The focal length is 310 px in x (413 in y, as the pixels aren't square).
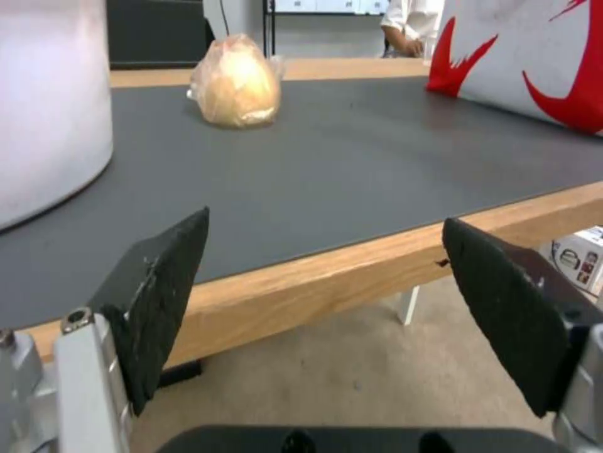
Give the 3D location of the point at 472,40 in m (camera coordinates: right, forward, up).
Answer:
(0.238, 0.419, 0.194)

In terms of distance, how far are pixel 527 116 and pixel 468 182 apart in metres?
0.244

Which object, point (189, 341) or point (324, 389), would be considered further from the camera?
point (324, 389)

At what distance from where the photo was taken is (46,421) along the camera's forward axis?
7.3 centimetres

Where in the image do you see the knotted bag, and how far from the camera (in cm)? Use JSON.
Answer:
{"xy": [236, 83], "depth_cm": 30.0}

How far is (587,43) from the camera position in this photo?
12.43 inches

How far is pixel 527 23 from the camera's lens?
0.350 metres

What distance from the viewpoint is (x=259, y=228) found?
186 millimetres

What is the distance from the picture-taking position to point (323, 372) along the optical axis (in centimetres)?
106.1

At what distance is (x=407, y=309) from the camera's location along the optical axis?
123.5cm

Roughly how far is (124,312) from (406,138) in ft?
0.996

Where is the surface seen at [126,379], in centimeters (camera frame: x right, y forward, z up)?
(-4.5, 7.8, -2.9)

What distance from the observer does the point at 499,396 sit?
39.69 inches

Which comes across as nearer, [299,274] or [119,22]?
[299,274]

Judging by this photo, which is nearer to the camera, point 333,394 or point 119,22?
point 119,22

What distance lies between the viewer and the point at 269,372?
1.055 metres

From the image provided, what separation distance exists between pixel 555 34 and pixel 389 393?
884 mm

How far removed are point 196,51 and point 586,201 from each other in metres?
0.601
